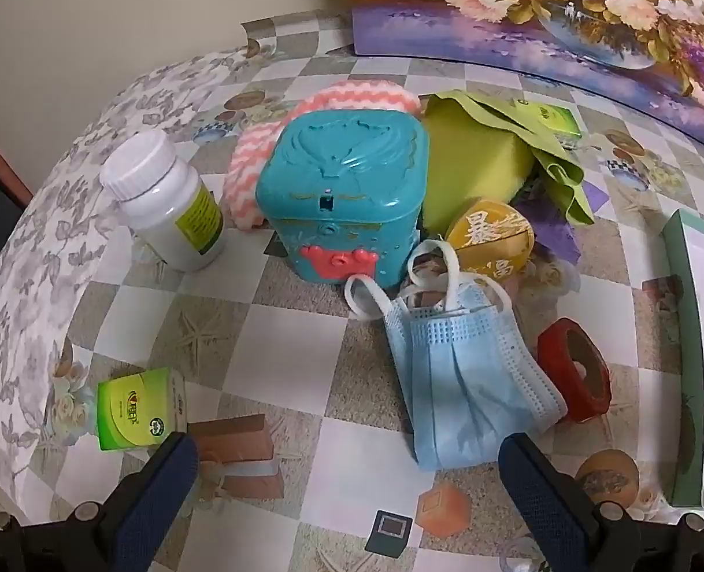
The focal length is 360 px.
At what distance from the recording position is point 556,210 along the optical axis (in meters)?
0.20

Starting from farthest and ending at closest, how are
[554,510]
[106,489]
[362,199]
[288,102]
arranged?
[288,102] → [106,489] → [362,199] → [554,510]

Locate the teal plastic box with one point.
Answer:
(345, 194)

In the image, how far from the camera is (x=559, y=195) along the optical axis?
17.5cm

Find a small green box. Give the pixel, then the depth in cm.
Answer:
(134, 411), 17.8 cm

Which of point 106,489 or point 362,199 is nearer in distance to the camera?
point 362,199

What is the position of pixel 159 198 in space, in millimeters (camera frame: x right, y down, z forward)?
(-118, -58, 192)

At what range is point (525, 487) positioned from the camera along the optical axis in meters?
0.08

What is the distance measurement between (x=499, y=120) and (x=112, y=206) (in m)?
0.37

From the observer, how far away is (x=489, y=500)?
0.15 meters

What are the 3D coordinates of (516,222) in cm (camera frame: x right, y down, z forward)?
(8.6, -3.5, 17.1)

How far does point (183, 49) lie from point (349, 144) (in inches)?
23.48

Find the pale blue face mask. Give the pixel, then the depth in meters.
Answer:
[464, 376], 0.154 meters

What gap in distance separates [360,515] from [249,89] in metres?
0.46

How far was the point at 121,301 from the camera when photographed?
0.25m

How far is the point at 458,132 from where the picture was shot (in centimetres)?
19.8

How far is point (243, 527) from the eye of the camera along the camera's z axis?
0.527 feet

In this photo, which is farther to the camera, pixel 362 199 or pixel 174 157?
pixel 174 157

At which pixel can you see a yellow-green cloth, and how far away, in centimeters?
(499,151), 16.7 centimeters

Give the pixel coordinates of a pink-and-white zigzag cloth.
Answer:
(262,151)

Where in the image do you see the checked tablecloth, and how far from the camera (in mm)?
(285, 353), 212 mm

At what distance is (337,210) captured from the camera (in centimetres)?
15.5
